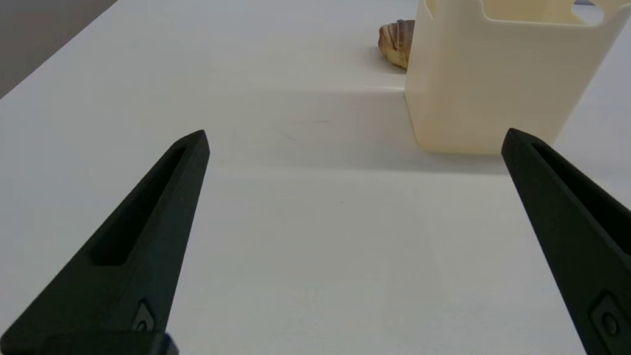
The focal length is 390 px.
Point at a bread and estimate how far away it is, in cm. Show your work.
Location: (397, 42)
Edge pixels: (391, 63), (397, 20)
Apparent span = √((397 - 391)² + (63 - 20)²) = 43 px
Physical span ≈ 4.4 cm
Depth = focal length · physical span / apparent span = 390 · 4.4 / 43 = 39.9 cm
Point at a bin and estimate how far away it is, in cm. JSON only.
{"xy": [502, 80], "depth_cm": 26.5}
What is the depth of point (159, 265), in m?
0.081
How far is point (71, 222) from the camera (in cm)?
24.4
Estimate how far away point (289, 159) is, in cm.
29.9
